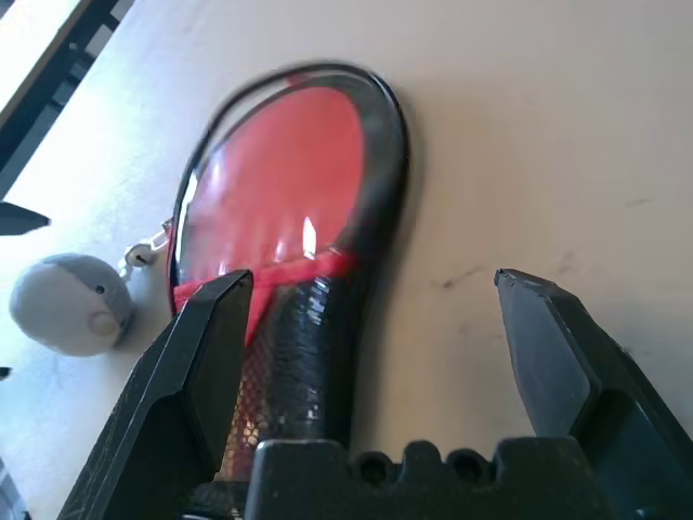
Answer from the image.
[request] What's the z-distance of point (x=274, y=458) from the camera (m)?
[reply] 0.061 metres
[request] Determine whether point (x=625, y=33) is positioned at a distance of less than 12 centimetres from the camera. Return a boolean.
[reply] false
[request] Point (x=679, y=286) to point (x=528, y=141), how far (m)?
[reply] 0.097 metres
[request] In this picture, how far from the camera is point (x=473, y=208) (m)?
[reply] 0.213 metres
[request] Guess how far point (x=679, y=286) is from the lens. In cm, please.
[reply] 15.0 centimetres
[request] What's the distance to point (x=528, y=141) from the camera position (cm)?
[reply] 21.3 centimetres
